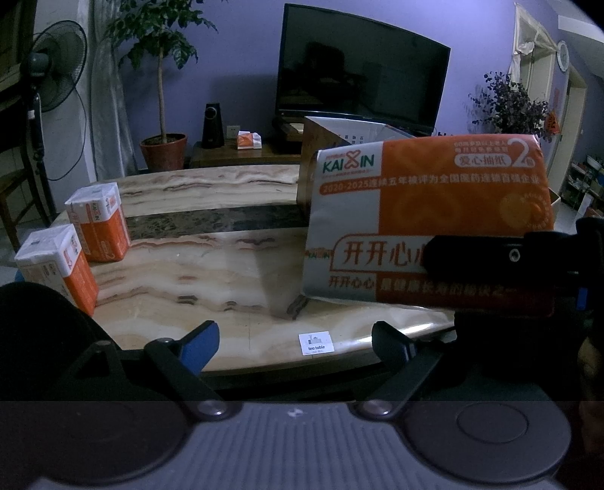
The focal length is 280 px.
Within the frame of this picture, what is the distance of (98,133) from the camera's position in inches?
41.13

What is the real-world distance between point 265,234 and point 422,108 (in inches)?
62.26

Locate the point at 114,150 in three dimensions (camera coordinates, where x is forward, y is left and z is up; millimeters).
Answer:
(1115, 911, 555)

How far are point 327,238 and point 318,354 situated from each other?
10.33 inches

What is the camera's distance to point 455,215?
8.3 cm

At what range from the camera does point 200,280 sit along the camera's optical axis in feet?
1.40

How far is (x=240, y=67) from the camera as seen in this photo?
131.8 centimetres

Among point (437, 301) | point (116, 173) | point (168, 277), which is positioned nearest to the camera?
point (437, 301)

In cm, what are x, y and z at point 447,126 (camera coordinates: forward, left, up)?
(183.6, -122.7, 108.8)

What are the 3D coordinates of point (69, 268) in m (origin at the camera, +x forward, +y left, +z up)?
(0.284, 0.303, -0.010)

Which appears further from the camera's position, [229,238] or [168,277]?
[229,238]

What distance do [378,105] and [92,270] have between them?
162.0 centimetres

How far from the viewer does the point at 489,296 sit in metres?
0.07

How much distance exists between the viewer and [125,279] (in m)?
0.41

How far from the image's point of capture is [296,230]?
56.5 centimetres

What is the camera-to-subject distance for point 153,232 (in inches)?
20.48

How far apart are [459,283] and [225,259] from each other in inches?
17.01

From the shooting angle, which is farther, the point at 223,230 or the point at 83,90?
the point at 83,90

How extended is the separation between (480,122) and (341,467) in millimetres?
2707

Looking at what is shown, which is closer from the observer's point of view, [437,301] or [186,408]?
[186,408]

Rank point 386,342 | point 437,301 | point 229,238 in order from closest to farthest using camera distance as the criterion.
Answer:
1. point 437,301
2. point 386,342
3. point 229,238

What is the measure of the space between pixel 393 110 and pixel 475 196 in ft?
5.68

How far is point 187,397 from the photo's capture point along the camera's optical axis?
0.202 feet
